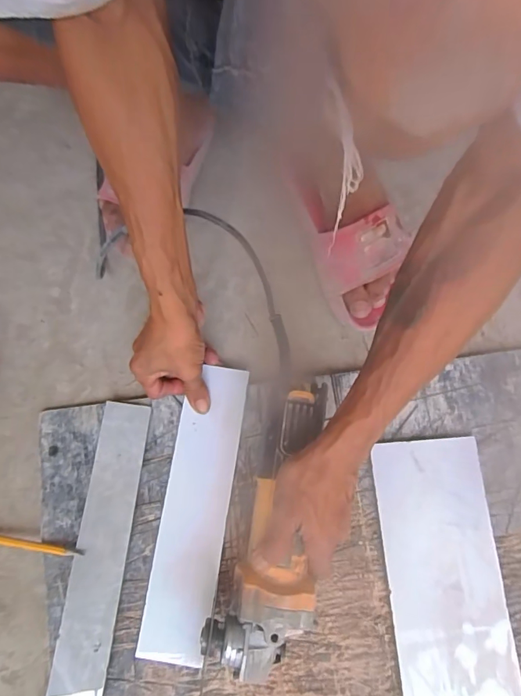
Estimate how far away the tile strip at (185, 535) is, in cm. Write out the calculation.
Endpoints: (225, 368), (168, 664)
Physical size: about 31.2 cm
Size in pixels = sqrt((225 - 168)^2 + (664 - 368)^2) = 301 px
Focal length: about 430 px
Depth = focal length * physical size / size in pixels = 430 * 31.2 / 301 = 44.6 cm
